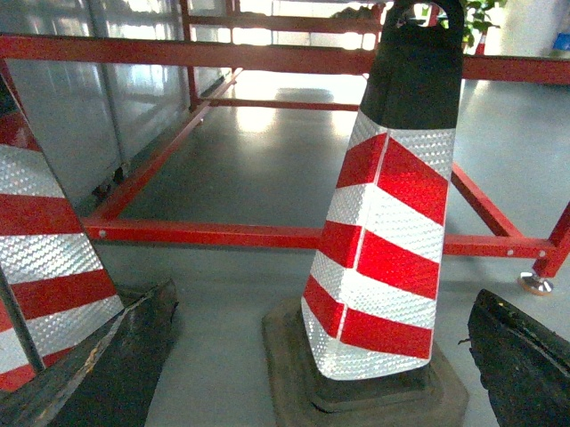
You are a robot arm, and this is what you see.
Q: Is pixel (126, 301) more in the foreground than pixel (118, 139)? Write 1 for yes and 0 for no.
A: 1
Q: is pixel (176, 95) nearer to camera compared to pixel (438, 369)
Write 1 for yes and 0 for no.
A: 0
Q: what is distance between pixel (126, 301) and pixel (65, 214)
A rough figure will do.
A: Around 0.27 metres.
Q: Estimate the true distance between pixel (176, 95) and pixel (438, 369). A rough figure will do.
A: ~1.77 metres
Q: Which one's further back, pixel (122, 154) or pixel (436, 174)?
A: Pixel (122, 154) is the more distant one.
